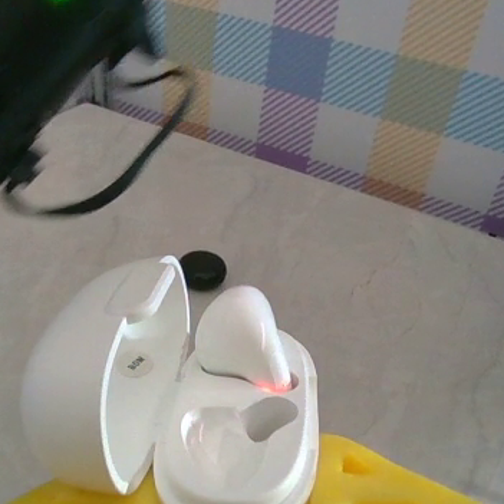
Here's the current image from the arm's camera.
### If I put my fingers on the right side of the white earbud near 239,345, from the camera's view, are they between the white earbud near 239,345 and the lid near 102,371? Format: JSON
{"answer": "no"}

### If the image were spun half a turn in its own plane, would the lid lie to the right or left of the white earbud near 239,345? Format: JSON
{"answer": "right"}

